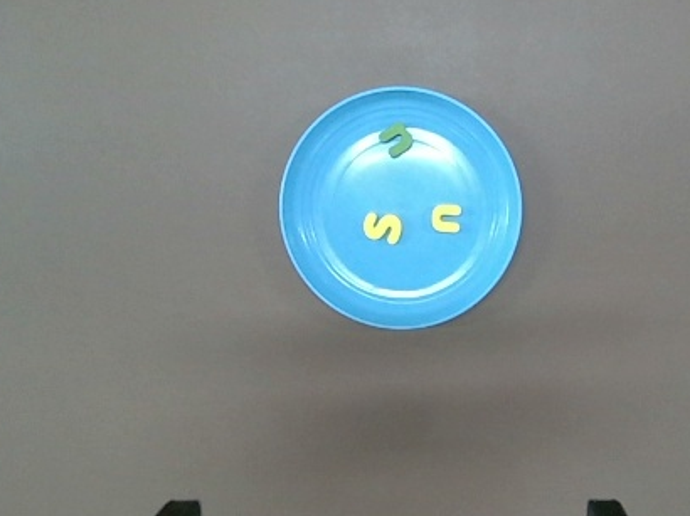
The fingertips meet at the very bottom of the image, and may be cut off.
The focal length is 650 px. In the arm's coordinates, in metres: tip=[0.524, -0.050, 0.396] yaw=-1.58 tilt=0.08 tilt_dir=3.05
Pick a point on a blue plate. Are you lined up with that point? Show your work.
Blue plate: at (401, 194)
Spot straight below the gripper: (428, 262)
Error right in the image ~ -0.022 m
Error up in the image ~ 0.058 m
Image right, in the arm's axes = (cos(yaw), sin(yaw)) = (cos(-1.58), sin(-1.58)) = (-0.009, -1.000)
Image up, in the arm's axes = (-sin(yaw), cos(yaw)) = (1.000, -0.009)
Move = error right * image right + error up * image up = -0.022 * (-0.009, -1.000) + 0.058 * (1.000, -0.009) = (0.058, 0.021) m
Target = tip + move = (0.524, -0.050) + (0.058, 0.021) = (0.582, -0.029) m
Length of the move = sqrt(0.058**2 + 0.021**2) = 0.062 m
Lined up (within 0.02 m)? 0.062 >= 0.02, so no
